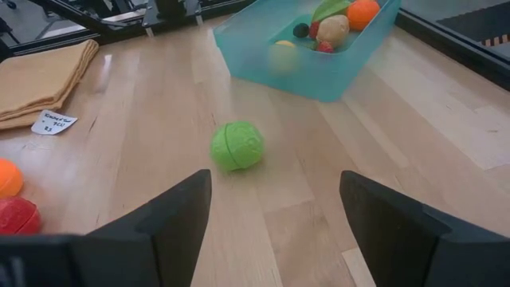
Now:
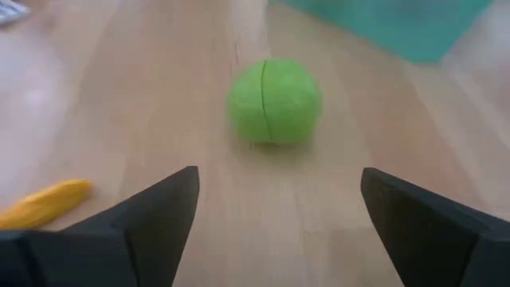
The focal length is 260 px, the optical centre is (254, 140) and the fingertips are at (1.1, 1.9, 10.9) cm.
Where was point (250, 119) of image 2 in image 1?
[223, 157]
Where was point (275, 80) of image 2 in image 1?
[232, 134]
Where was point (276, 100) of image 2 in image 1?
[235, 145]
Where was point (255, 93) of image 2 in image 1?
[223, 143]
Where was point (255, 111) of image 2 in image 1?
[225, 153]
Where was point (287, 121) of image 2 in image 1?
[244, 155]
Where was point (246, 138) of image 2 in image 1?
[223, 168]
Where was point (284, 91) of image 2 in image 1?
[238, 139]
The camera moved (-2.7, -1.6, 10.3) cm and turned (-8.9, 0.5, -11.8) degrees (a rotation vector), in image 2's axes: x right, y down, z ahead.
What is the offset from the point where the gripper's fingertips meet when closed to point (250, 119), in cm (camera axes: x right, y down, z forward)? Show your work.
Same point in image 1: (223, 157)
Lens distortion: small
With the camera's turn undone = (223, 157) rotated by (8.9, -0.5, 11.8) degrees = (222, 110)
Parallax in x = 222 − 250 = -28 px
Pixels from centre = 222 − 254 = -32 px
Depth = (focal length × move right − pixels from centre × move ahead) ÷ parallax = (260 × (-2.7) − (-32) × 10.3) ÷ (-28) = (-702 − (-329.6)) ÷ (-28) = -372.4 ÷ (-28) = 13.3 cm
Right of the camera = (x − centre x) × depth ÷ focal length = (250 − 254) × 13.3 ÷ 260 = -0.2 cm
Down from the camera = (y − centre y) × depth ÷ focal length = (119 − 140) × 13.3 ÷ 260 = -1.1 cm
Offset = (right, down, depth) − fingertips = (-0.2, -1.1, 13.3) − (1.1, 1.9, 10.9) = (-1.3, -3.0, 2.4) cm
Would closing now pinch that exact spot? no
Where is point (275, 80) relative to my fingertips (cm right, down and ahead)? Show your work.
Same point in image 1: (232, 134)
Lens distortion: small
With the camera's turn undone = (232, 134) rotated by (8.9, -0.5, 11.8) degrees = (235, 89)
Parallax in x = 235 − 275 = -40 px
Pixels from centre = 235 − 254 = -19 px
Depth = (focal length × move right − pixels from centre × move ahead) ÷ parallax = (260 × (-2.7) − (-19) × 10.3) ÷ (-40) = (-702 − (-195.7)) ÷ (-40) = -506.3 ÷ (-40) = 12.7 cm
Right of the camera = (x − centre x) × depth ÷ focal length = (275 − 254) × 12.7 ÷ 260 = 1.0 cm
Down from the camera = (y − centre y) × depth ÷ focal length = (80 − 140) × 12.7 ÷ 260 = -2.9 cm
Offset = (right, down, depth) − fingertips = (1.0, -2.9, 12.7) − (1.1, 1.9, 10.9) = (-0.1, -4.8, 1.8) cm
Would closing now pinch that exact spot? no
